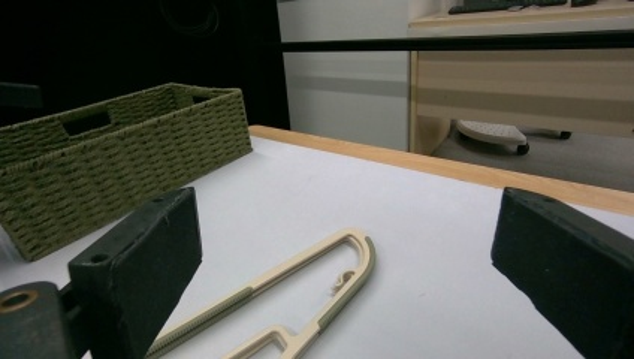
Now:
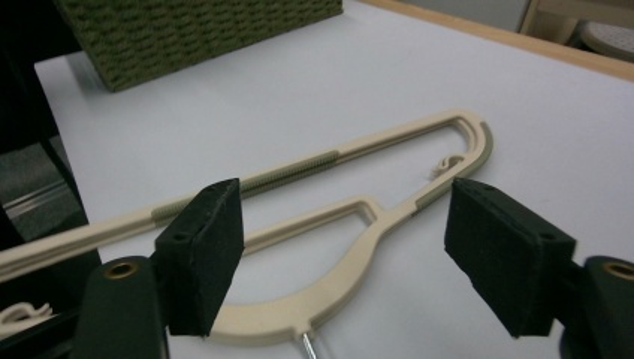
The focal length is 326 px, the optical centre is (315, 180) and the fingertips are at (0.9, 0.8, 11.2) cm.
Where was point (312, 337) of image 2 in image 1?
out of view
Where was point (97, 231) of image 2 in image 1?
out of view
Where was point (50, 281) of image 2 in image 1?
out of view
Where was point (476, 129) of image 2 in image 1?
[362, 244]
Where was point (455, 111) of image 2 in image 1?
[345, 230]
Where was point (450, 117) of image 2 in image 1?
[342, 236]
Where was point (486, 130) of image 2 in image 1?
[370, 244]
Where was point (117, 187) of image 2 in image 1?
out of view
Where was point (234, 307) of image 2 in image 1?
out of view
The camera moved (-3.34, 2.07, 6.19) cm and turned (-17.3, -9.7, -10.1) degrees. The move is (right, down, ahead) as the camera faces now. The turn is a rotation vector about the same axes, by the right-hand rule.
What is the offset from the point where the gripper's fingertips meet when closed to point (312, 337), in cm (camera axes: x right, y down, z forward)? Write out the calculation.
In image 1: out of view, so can't triangulate
Estimated depth ~ 17.6 cm
Right of the camera = (x - centre x) * depth / focal length = (312 - 315) * 17.6 / 326 = -0.2 cm
Down from the camera = (y - centre y) * depth / focal length = (337 - 180) * 17.6 / 326 = 8.5 cm
From the fingertips = (right, down, depth) - fingertips = (-0.2, 8.5, 17.6) - (0.9, 0.8, 11.2) = (-1.1, 7.7, 6.4) cm
Between the fingers? no
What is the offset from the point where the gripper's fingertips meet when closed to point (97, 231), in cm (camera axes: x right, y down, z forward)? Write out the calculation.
In image 1: out of view, so can't triangulate
Estimated depth ~ 23.0 cm
Right of the camera = (x - centre x) * depth / focal length = (97 - 315) * 23.0 / 326 = -15.4 cm
Down from the camera = (y - centre y) * depth / focal length = (231 - 180) * 23.0 / 326 = 3.6 cm
From the fingertips = (right, down, depth) - fingertips = (-15.4, 3.6, 23.0) - (0.9, 0.8, 11.2) = (-16.3, 2.8, 11.8) cm
Between the fingers? no
